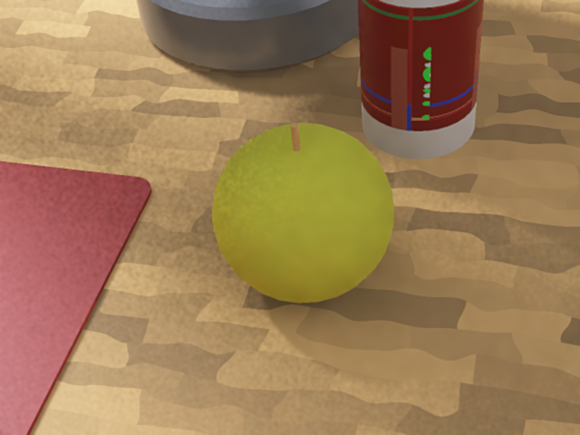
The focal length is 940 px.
[INFO] depth to the spot at (439, 23) (cm): 34.5
[INFO] the spot at (452, 21) depth (cm): 34.6
[INFO] the spot at (294, 217) z-depth (cm): 30.1
[INFO] real distance the spot at (472, 14) to the spot at (12, 342) (cm): 20.7
